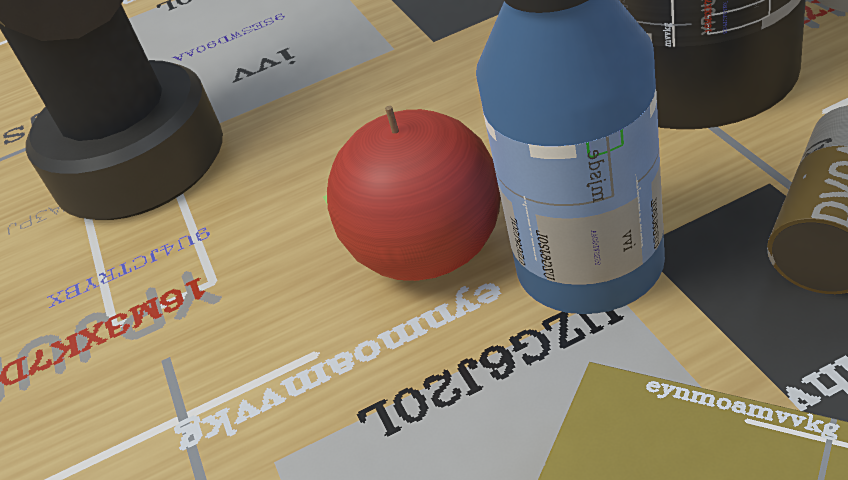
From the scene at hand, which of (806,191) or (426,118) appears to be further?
(426,118)

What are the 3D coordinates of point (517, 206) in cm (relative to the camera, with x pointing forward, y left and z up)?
(30.0, -3.0, 1.1)

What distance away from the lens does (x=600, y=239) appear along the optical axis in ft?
0.973

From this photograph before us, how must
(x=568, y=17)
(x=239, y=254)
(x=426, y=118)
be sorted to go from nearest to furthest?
(x=568, y=17) → (x=426, y=118) → (x=239, y=254)

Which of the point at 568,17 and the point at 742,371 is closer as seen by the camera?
the point at 568,17

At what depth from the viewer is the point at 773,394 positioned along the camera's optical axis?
28.2cm

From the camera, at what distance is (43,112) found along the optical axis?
0.435 metres

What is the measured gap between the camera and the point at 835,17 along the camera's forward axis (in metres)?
0.416

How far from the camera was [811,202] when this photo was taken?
292mm

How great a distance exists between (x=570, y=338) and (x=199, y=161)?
19.8 cm

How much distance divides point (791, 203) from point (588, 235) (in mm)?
67

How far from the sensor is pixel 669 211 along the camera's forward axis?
349mm

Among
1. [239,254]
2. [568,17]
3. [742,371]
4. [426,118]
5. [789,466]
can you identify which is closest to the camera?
[789,466]

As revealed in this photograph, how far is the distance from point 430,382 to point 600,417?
0.081 meters

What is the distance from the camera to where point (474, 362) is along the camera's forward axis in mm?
316

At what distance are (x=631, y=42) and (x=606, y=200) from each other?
0.049 m

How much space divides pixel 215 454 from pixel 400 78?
218mm

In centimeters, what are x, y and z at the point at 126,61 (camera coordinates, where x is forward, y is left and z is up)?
(39.7, 12.8, 7.7)

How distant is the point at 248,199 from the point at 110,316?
0.257ft

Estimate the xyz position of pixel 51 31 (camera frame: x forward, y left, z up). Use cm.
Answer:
(35.8, 14.4, 8.1)

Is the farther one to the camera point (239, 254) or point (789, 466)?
point (239, 254)

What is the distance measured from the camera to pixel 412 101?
43.9cm

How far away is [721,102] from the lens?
1.216 feet
